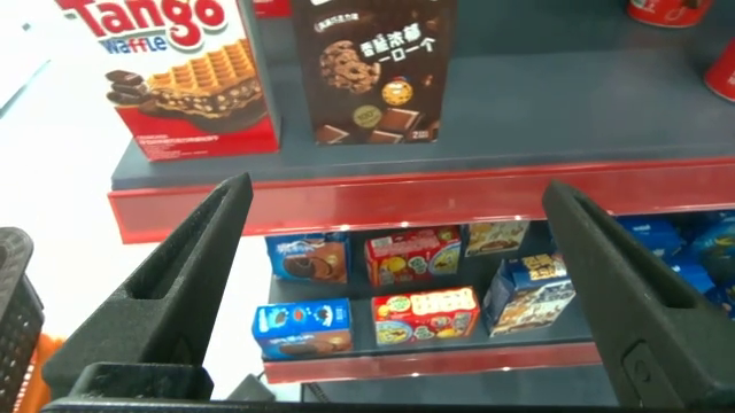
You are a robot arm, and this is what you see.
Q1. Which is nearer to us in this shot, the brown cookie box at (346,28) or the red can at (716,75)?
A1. the brown cookie box

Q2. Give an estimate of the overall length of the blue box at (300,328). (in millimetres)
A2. about 122 millimetres

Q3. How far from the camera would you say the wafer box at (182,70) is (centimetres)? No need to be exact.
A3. about 20 centimetres

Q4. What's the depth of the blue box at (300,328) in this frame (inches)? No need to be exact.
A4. about 19 inches

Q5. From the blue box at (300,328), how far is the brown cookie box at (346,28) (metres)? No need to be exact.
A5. about 0.38 metres

